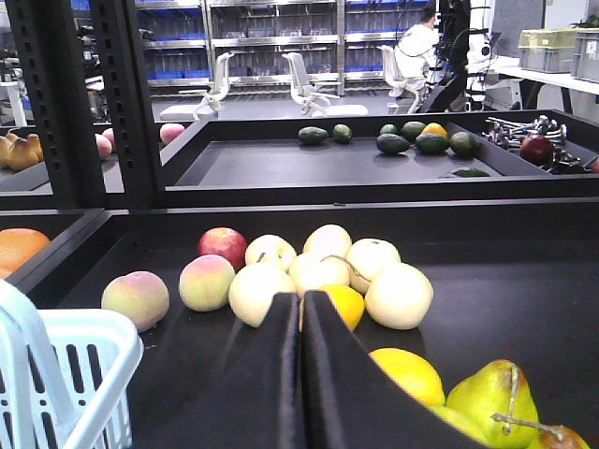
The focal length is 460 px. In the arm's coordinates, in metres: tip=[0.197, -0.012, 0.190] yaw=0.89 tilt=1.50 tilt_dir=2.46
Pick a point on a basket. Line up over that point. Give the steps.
Basket: pixel (69, 362)
Spot straight below the gripper: below the image
Offset right in the image ≈ -0.175 m
Offset up in the image ≈ 0.191 m
Image right, in the arm's axes = (cos(yaw), sin(yaw)) = (cos(0.89), sin(0.89)) = (0.629, 0.777)
Image up, in the arm's axes = (-sin(yaw), cos(yaw)) = (-0.777, 0.629)
Move = offset right × image right + offset up × image up = -0.175 × (0.629, 0.777) + 0.191 × (-0.777, 0.629) = (-0.258, -0.016) m
New position = tip + move = (0.197, -0.012) + (-0.258, -0.016) = (-0.061, -0.028) m
Distance to move = √((-0.258)² + (-0.016)²) = 0.258 m
Lined up to begin with (within 0.02 m)? 0.258 ≥ 0.02, so no
